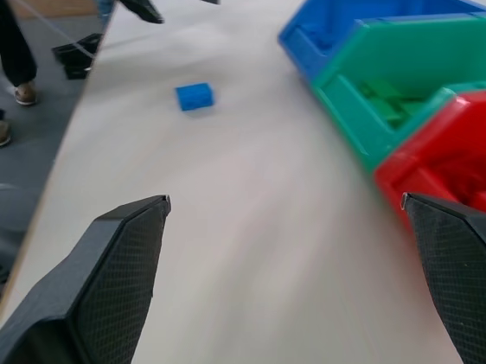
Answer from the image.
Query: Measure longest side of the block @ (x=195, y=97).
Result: 3.1 cm
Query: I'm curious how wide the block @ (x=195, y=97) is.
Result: 2.1 cm
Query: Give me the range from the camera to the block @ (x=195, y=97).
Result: 30.4 cm
